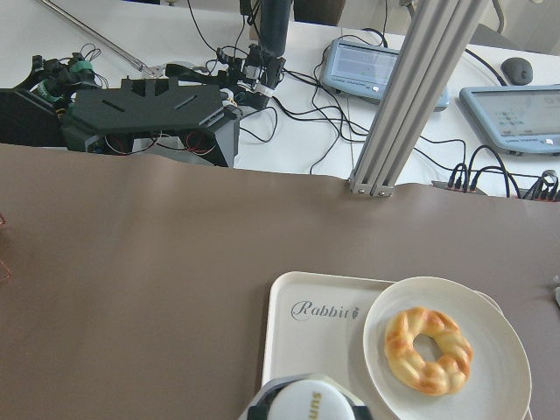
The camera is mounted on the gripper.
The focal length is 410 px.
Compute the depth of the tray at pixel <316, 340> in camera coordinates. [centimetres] About 49.2 centimetres.
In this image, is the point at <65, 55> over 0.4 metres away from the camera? Yep.
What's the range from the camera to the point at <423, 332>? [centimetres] About 49.5 centimetres.
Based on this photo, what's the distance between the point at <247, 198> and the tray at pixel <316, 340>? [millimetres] About 235 millimetres.
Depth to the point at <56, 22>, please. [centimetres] About 102.2 centimetres.
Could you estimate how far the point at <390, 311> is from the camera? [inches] About 20.2 inches.
